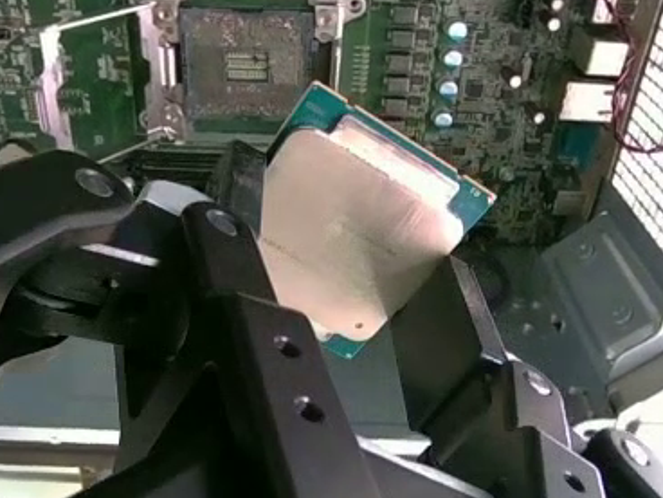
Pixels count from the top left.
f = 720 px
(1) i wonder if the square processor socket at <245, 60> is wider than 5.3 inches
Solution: No
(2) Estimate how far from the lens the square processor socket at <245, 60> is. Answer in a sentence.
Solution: Seen from the camera, the square processor socket at <245, 60> lies at a depth of 32.3 centimetres.
